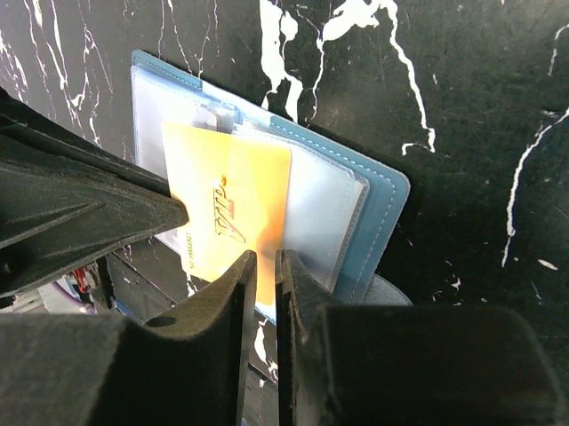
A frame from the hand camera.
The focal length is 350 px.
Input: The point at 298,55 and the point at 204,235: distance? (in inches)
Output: Approximately 3.5 inches.
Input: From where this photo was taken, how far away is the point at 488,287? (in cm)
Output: Approximately 10.5 centimeters.
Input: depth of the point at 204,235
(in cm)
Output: Approximately 16.6 centimeters.
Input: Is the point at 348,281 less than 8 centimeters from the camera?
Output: No.
